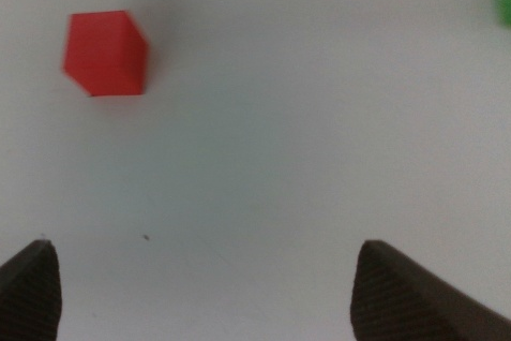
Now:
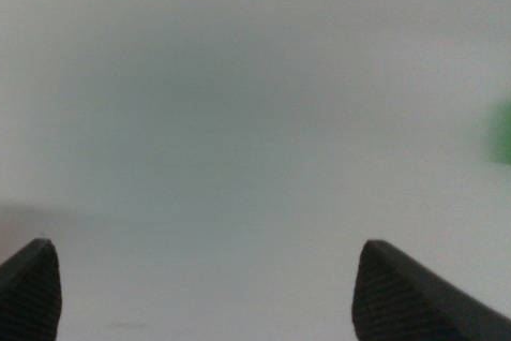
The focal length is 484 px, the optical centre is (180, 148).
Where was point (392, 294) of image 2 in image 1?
on the gripper
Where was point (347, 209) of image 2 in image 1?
[366, 114]
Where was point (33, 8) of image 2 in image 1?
out of view
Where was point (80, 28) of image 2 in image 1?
[106, 2]
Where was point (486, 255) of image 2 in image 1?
out of view
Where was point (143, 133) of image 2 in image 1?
[161, 76]
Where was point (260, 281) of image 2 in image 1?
[275, 191]
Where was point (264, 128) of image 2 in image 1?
[272, 52]
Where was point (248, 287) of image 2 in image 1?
[263, 198]
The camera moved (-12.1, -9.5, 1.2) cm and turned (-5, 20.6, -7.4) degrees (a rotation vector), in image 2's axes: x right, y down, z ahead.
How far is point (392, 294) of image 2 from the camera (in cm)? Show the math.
Same point in image 1: it moves with the camera, so can't triangulate
Estimated depth ≈ 10.0 cm
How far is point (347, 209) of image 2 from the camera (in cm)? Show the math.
Same point in image 1: (366, 114)
Lens distortion: small
Without the rotation = (366, 114) rotated by (5, -20.6, 7.4) degrees = (190, 87)
Parallax in x = 190 - 347 = -157 px
Pixels from centre = 190 - 180 = 10 px
Depth = (focal length * move right - pixels from centre * move ahead) / parallax = (484 * (-12.1) - 10 * 1.2) / (-157) = (-5856.4 - 12) / (-157) = -5868.4 / (-157) = 37.4 cm
